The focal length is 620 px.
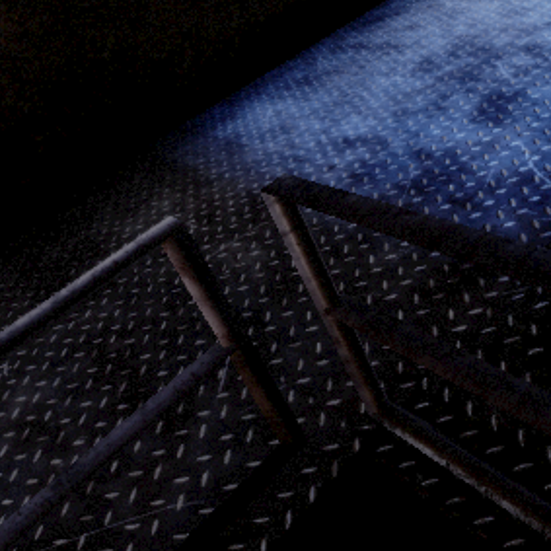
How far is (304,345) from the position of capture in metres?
1.73

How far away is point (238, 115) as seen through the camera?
3.37 metres

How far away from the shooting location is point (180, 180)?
297cm

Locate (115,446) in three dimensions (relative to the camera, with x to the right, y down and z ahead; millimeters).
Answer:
(-246, 259, 1104)

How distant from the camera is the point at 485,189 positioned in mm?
1914

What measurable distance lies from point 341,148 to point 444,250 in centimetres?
192

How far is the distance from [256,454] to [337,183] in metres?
1.13

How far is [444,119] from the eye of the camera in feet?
7.83

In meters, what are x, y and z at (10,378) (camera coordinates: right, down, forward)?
(-0.83, 0.30, 2.22)

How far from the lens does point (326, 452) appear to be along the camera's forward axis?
144 cm

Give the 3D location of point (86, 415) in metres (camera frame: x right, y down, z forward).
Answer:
(-0.50, 0.36, 1.90)

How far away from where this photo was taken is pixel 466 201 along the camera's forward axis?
6.27 ft

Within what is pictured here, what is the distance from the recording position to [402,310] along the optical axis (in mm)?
1667

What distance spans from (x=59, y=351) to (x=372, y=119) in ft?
4.96

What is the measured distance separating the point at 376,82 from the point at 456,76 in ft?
1.49

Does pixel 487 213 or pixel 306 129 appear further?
pixel 306 129

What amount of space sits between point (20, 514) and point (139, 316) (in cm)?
113

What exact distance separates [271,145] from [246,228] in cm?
68

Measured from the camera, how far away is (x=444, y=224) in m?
0.74
